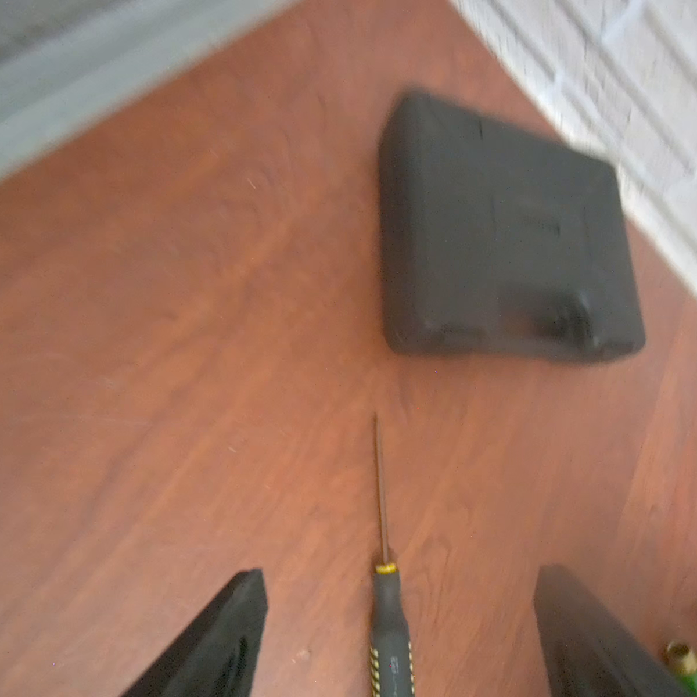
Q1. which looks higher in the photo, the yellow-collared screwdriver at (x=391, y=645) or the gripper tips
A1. the gripper tips

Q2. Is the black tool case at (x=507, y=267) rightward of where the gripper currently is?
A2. yes

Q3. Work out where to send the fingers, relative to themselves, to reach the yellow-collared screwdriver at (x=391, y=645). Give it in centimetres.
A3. left by 0.9 centimeters, down by 18.6 centimeters and forward by 8.6 centimeters

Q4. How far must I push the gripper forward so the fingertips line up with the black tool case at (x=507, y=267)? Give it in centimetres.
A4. 22.8 centimeters

